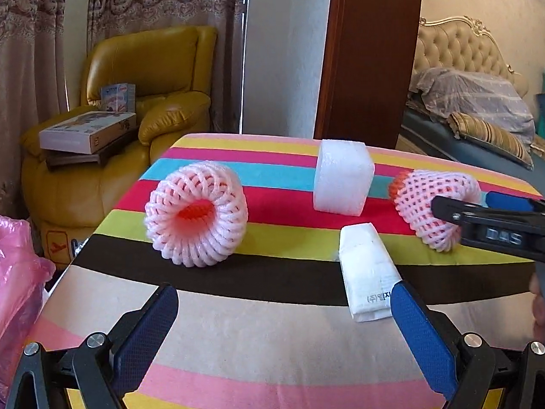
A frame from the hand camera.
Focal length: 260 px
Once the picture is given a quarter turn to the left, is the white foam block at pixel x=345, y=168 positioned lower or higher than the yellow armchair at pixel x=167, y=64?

Higher.

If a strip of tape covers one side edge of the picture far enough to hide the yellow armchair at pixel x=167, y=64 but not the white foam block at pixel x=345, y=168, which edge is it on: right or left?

Left.

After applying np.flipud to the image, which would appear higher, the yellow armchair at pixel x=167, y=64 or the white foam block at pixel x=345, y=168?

The white foam block.

